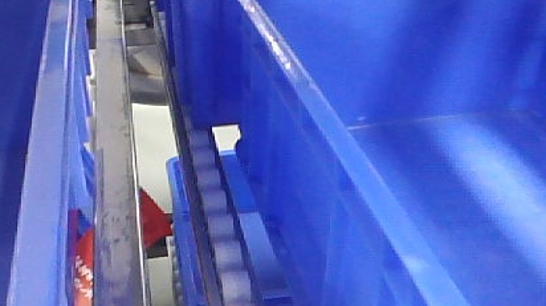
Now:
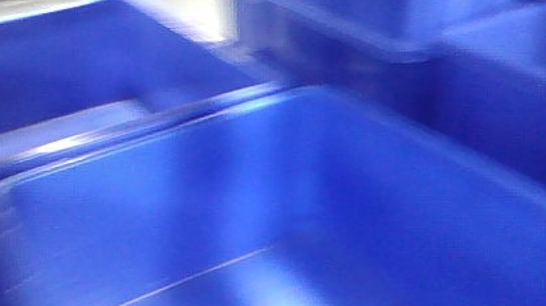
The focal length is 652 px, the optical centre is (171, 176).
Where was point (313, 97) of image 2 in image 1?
out of view
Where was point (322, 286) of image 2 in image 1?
[531, 152]
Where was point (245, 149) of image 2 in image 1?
[485, 1]
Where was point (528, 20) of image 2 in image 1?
out of view
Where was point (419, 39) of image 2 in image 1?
out of view
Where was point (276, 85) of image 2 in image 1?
out of view
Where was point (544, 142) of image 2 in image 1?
out of view
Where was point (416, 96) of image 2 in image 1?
out of view
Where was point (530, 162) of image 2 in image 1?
out of view
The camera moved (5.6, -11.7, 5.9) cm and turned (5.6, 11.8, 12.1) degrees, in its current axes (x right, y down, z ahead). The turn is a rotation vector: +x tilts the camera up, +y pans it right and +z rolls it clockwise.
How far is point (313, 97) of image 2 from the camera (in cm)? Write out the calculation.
Same point in image 1: out of view, so can't triangulate
Estimated depth ≈ 59.9 cm
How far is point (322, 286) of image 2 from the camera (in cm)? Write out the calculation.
Same point in image 1: (531, 152)
Lens distortion: small
Corrected for the turn = (531, 152) rotated by (-5.6, -11.8, -12.1) degrees = (366, 160)
Disparity in y = 160 - 286 = -126 px
Pixels from centre = 160 - 176 = -16 px
Depth = (focal length × move down - pixels from centre × move ahead) / disparity = (652 × (-11.7) - (-16) × 5.9) / (-126) = (-7628.4 - (-94.4)) / (-126) = -7534 / (-126) = 59.8 cm
